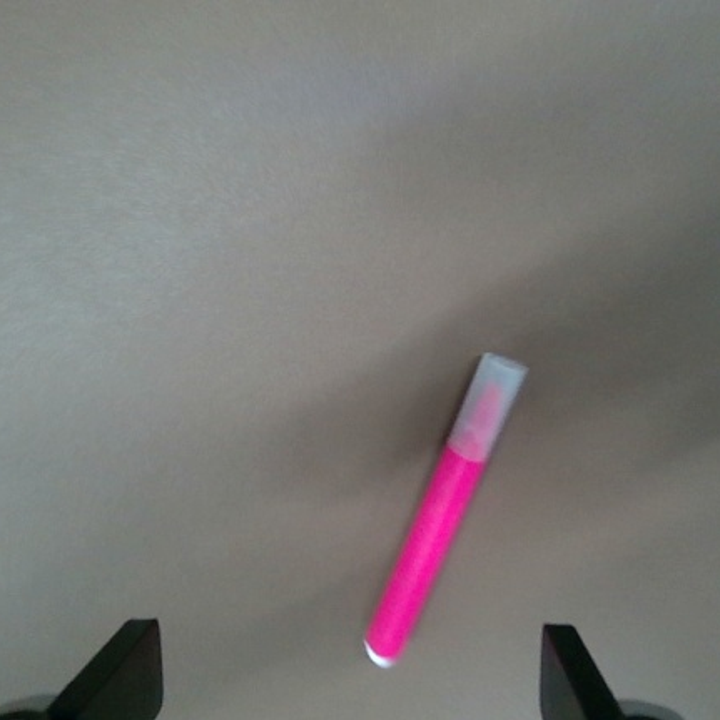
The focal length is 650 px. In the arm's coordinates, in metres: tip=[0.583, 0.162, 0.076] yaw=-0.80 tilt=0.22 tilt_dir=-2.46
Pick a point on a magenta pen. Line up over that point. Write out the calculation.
Magenta pen: pixel (441, 517)
Spot straight below the gripper: (372, 490)
Offset right in the picture ~ 0.026 m
Offset up in the picture ~ -0.007 m
Picture right, in the arm's axes = (cos(yaw), sin(yaw)) = (cos(-0.80), sin(-0.80)) = (0.697, -0.717)
Picture up, in the arm's axes = (-sin(yaw), cos(yaw)) = (0.717, 0.697)
Move = offset right * picture right + offset up * picture up = 0.026 * (0.697, -0.717) + (-0.007) * (0.717, 0.697) = (0.013, -0.024) m
New position = tip + move = (0.583, 0.162) + (0.013, -0.024) = (0.596, 0.138) m
Length of the move = sqrt(0.013**2 + (-0.024)**2) = 0.027 m
Already lined up (within 0.02 m)? 0.027 >= 0.02, so no
